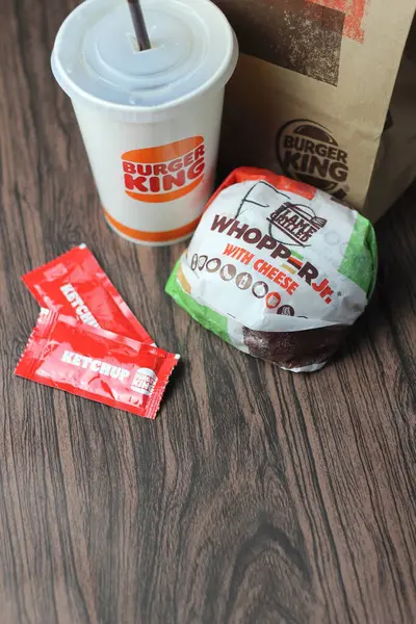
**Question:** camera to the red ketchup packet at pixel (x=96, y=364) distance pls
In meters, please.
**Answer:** 0.560 m

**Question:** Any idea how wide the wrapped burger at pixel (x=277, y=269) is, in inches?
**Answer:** 3.7 in

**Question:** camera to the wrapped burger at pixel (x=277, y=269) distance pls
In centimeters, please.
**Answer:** 53.4 cm

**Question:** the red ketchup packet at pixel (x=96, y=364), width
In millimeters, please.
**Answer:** 37 mm

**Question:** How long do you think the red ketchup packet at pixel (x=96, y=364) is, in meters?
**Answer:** 0.076 m

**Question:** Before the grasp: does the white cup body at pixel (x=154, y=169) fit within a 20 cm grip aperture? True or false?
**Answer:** true

